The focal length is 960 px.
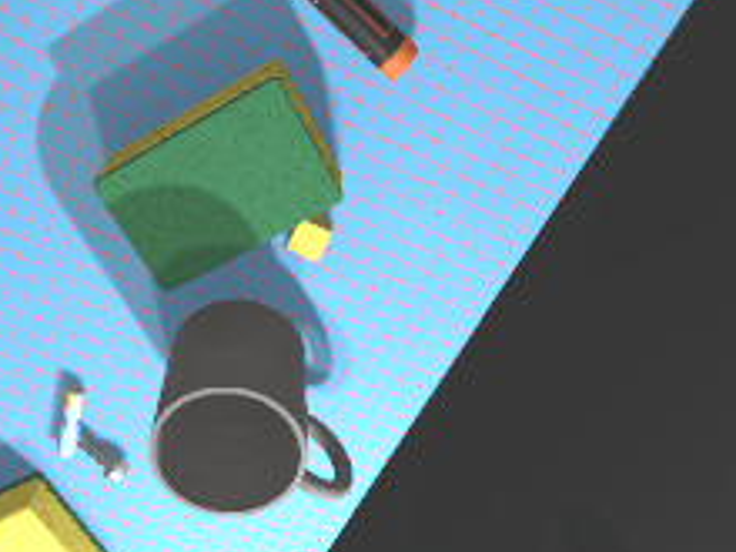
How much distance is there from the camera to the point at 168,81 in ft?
1.476

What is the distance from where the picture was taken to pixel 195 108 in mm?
446

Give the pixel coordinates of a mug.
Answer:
(239,433)

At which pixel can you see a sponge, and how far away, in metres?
[222,178], 0.433 metres

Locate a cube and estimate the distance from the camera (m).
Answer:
(309,235), 0.467 m

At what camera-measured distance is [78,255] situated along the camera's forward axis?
18.96 inches

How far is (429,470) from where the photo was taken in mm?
1421

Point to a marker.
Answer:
(339, 1)

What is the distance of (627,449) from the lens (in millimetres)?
995

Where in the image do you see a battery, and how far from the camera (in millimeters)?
(71, 419), 510 millimeters
